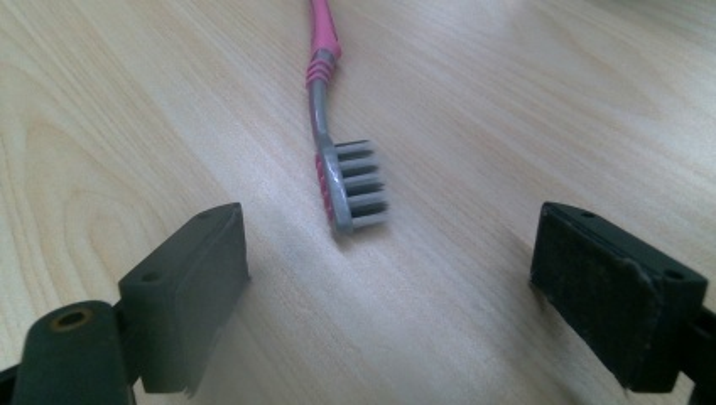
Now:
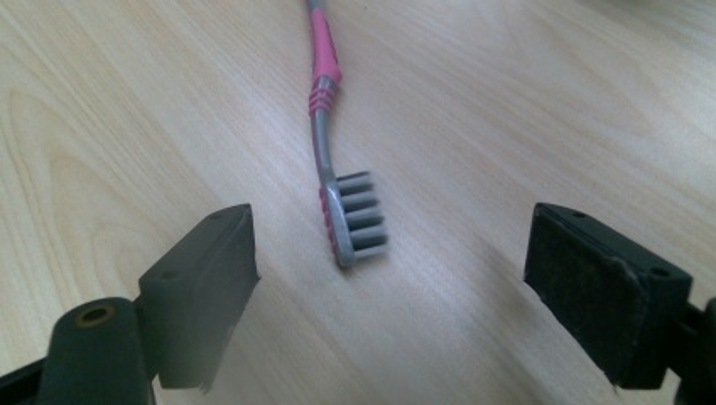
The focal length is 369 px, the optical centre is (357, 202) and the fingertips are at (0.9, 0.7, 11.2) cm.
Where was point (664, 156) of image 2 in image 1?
[672, 135]
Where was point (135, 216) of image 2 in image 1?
[115, 184]
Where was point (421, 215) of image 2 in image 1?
[423, 186]
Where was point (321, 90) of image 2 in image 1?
[320, 62]
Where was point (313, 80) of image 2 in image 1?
[312, 54]
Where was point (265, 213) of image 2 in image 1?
[256, 183]
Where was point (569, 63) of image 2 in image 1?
[571, 49]
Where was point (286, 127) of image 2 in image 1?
[281, 101]
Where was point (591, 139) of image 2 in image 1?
[597, 118]
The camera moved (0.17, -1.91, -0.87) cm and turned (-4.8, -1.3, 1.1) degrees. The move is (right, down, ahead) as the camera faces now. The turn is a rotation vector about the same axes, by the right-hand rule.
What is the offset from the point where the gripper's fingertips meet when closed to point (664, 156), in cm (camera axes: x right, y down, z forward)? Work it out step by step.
In image 1: (672, 135)
Lens distortion: small
With the camera's turn undone = (672, 135) rotated by (4.8, 1.3, -1.1) degrees = (692, 94)
Disparity in y = 94 - 156 = -62 px
Pixels from centre = 94 - 202 = -108 px
Depth = (focal length * move down - pixels from centre * move ahead) / disparity = (369 * (-1.91) - (-108) * (-0.87)) / (-62) = (-704.79 - 93.96) / (-62) = -798.75 / (-62) = 12.9 cm
Right of the camera ~ 10.9 cm
Down from the camera ~ -1.6 cm
Offset = (right, down, depth) - fingertips = (10.9, -1.6, 12.9) - (0.9, 0.7, 11.2) = (10.0, -2.3, 1.7) cm
Between the fingers? no
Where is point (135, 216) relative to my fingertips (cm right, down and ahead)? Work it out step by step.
In image 1: (115, 184)
Lens distortion: small
With the camera's turn undone = (115, 184) rotated by (4.8, 1.3, -1.1) degrees = (125, 158)
Disparity in y = 158 - 216 = -58 px
Pixels from centre = 158 - 202 = -44 px
Depth = (focal length * move down - pixels from centre * move ahead) / disparity = (369 * (-1.91) - (-44) * (-0.87)) / (-58) = (-704.79 - 38.28) / (-58) = -743.07 / (-58) = 12.8 cm
Right of the camera = (x - centre x) * depth / focal length = (135 - 357) * 12.8 / 369 = -7.7 cm
Down from the camera = (y - centre y) * depth / focal length = (216 - 202) * 12.8 / 369 = 0.5 cm
Offset = (right, down, depth) - fingertips = (-7.7, 0.5, 12.8) - (0.9, 0.7, 11.2) = (-8.6, -0.2, 1.6) cm
Between the fingers? no
